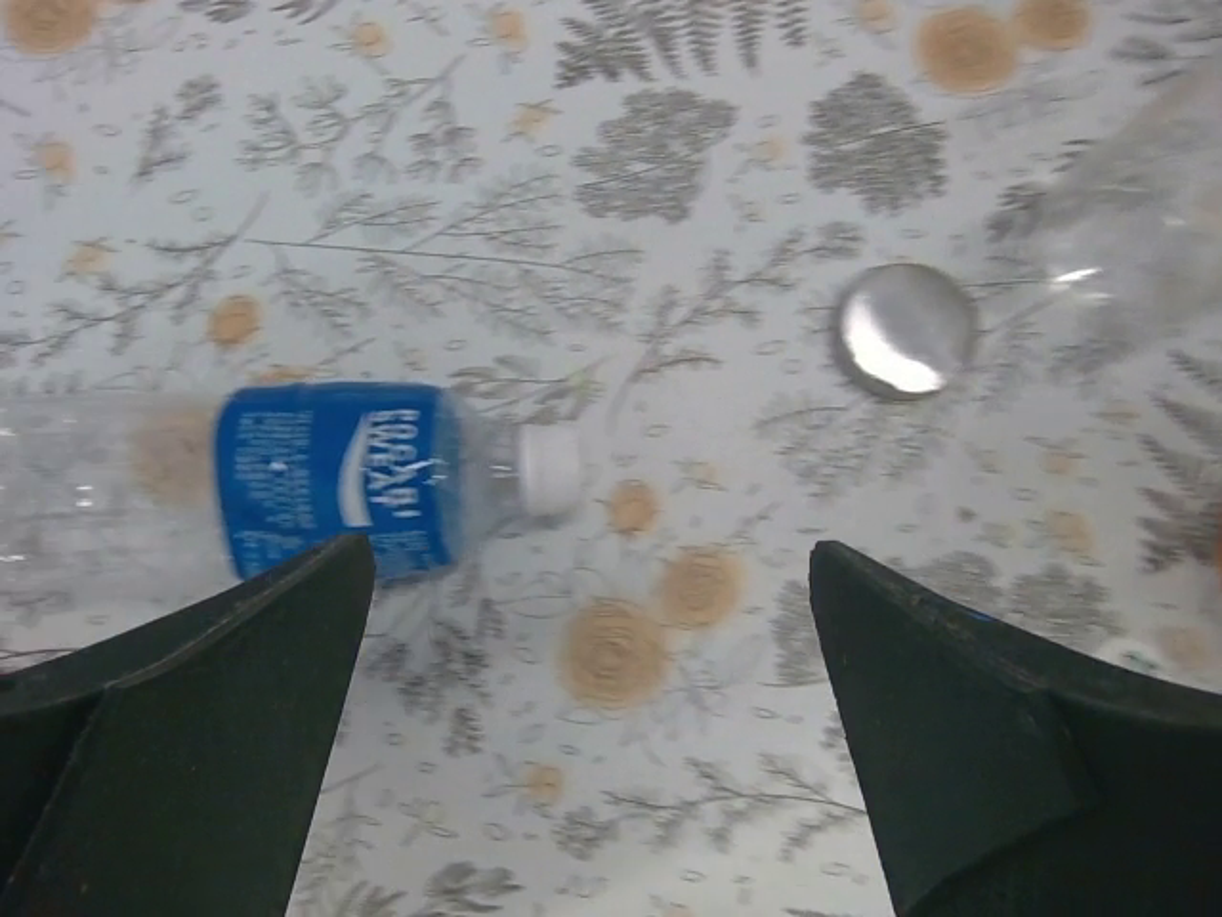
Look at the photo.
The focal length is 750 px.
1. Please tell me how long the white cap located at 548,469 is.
3.0 centimetres
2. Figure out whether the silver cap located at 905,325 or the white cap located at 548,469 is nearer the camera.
The white cap
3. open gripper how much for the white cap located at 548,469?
2.0 centimetres
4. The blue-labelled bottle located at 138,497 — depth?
28.5 centimetres
